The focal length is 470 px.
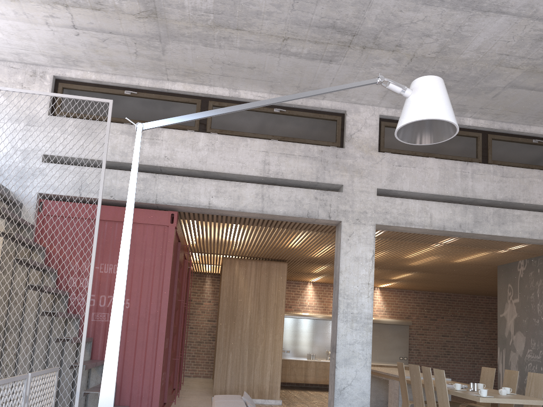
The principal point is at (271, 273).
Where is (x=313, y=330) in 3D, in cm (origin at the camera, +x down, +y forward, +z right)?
(176, 1421, 129)

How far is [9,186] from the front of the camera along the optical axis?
6.39 m

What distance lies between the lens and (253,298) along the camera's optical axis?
34.6ft

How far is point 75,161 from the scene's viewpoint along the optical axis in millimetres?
6721

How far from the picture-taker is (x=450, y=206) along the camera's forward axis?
717 cm

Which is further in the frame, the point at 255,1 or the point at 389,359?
the point at 389,359

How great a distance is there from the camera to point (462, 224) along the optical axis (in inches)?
282

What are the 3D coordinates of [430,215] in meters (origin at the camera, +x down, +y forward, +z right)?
(-0.89, 7.10, 2.43)

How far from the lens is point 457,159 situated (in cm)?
736

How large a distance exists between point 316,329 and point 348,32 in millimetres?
9840

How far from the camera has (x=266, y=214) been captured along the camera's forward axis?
680 cm

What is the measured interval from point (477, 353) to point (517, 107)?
33.3 feet

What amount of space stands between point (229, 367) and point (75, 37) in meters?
6.87

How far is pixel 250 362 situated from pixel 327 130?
5.43 metres

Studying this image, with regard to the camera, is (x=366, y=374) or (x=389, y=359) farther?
(x=389, y=359)

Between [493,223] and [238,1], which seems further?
[493,223]

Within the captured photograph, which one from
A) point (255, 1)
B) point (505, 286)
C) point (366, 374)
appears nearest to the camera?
point (255, 1)

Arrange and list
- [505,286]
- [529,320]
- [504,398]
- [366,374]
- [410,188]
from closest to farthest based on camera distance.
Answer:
[504,398] → [366,374] → [410,188] → [529,320] → [505,286]

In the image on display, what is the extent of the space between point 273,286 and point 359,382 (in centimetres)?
435

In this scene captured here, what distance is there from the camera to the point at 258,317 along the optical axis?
1050cm

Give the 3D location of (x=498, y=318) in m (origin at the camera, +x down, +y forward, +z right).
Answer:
(0.93, 9.70, 4.74)

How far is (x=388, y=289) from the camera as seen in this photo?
15.1 m

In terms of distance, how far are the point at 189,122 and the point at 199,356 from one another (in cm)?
868
